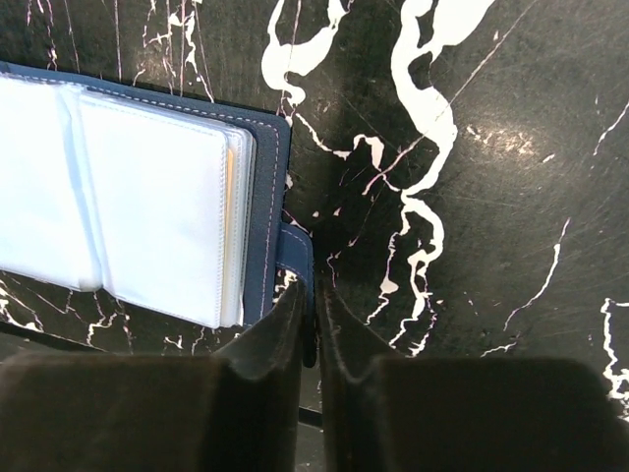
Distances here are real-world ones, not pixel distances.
<question>What is the Euclidean distance between the point at x=142, y=308 and the point at x=85, y=239?</question>
<answer>About 50 mm.</answer>
<question>Please report the distance between the lens and the point at x=142, y=308.</question>
<answer>About 201 mm.</answer>
<question>What's the camera depth reading for the point at x=567, y=446?</question>
<answer>About 29 mm.</answer>
<question>Measure the point at x=144, y=88 to the point at x=357, y=56, straight line.</question>
<answer>About 75 mm.</answer>
<question>What is the direct line distance between the point at x=31, y=151 and the point at x=567, y=446?</question>
<answer>About 181 mm.</answer>
<question>Taking 70 mm as the threshold, is the point at x=31, y=151 beyond it from the camera?</question>
<answer>Yes.</answer>
<question>Find the distance between the point at x=233, y=62 and the camera.</question>
<answer>About 123 mm.</answer>
<question>Estimate the distance between the camera and the point at x=144, y=88.</question>
<answer>About 134 mm.</answer>
